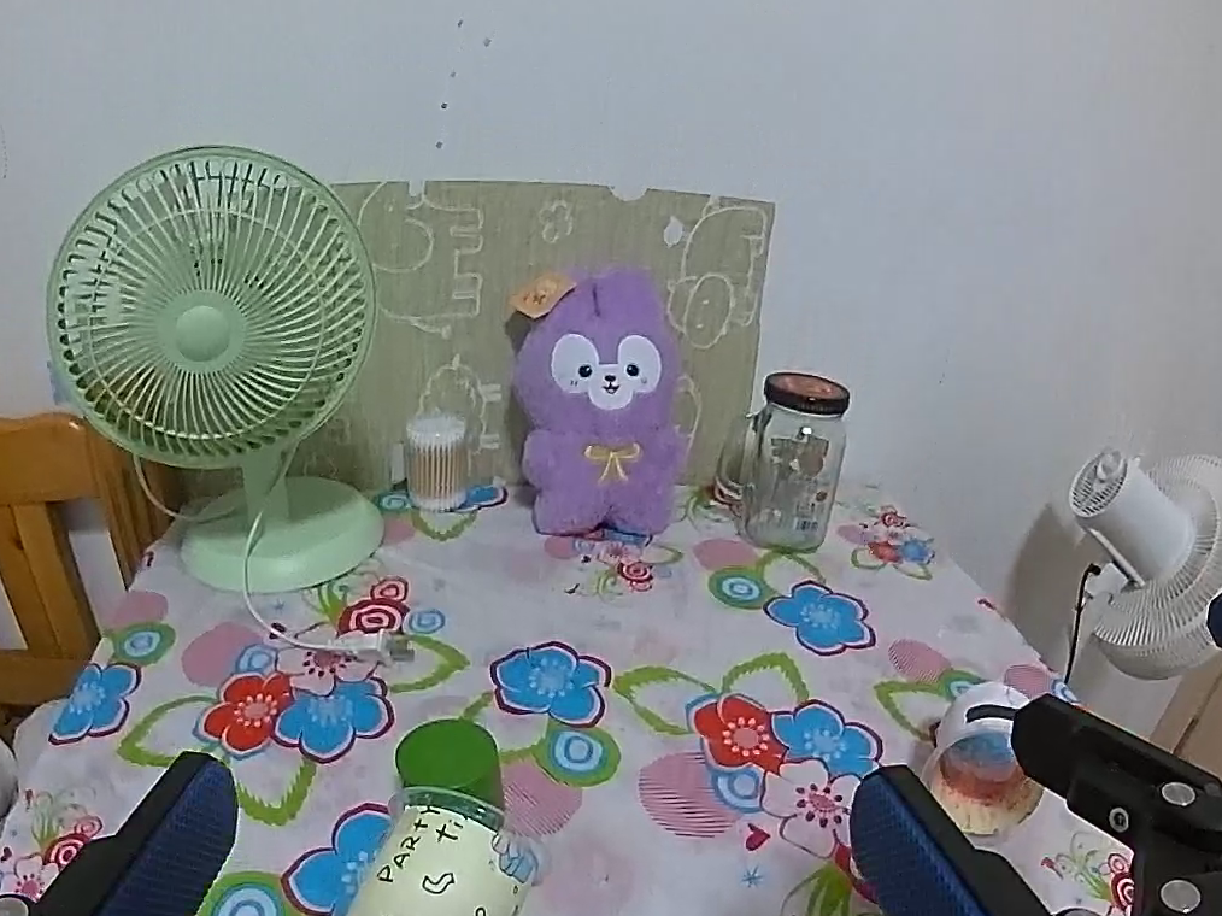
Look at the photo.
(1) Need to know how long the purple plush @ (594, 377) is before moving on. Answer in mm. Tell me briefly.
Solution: Along its longest axis, the purple plush @ (594, 377) measures 215 mm.
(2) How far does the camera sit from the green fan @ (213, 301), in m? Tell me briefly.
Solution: Seen from the camera, the green fan @ (213, 301) lies at a depth of 0.39 m.
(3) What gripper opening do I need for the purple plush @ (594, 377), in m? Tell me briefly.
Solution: Measured across, the purple plush @ (594, 377) comes to 0.12 m.
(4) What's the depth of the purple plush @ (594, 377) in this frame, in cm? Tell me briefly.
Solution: The camera sees the purple plush @ (594, 377) at a depth of 58 cm.
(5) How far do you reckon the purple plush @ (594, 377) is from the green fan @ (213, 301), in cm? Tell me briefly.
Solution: As the crow flies, the purple plush @ (594, 377) to the green fan @ (213, 301) is 31 cm.
